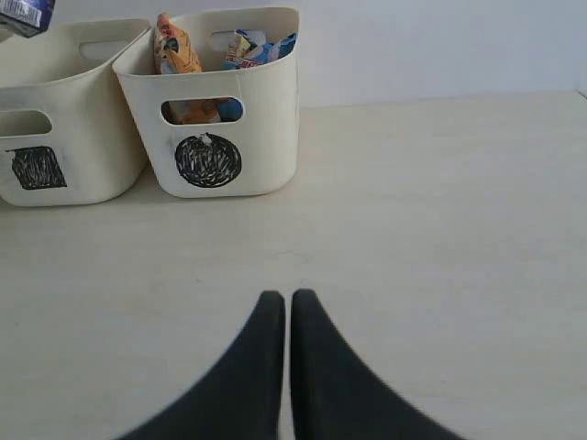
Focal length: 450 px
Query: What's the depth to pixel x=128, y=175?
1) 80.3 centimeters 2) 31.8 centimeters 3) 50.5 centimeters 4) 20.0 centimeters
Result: 3
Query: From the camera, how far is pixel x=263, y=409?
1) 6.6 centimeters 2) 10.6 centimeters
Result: 1
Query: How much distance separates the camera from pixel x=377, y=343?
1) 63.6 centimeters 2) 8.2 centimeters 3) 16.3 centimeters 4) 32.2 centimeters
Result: 4
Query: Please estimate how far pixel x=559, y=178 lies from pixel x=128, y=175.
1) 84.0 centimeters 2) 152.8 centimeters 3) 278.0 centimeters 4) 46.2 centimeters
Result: 4
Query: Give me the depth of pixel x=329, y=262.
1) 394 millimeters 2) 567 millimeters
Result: 1
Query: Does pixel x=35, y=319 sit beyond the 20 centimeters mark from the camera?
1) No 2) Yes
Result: 2
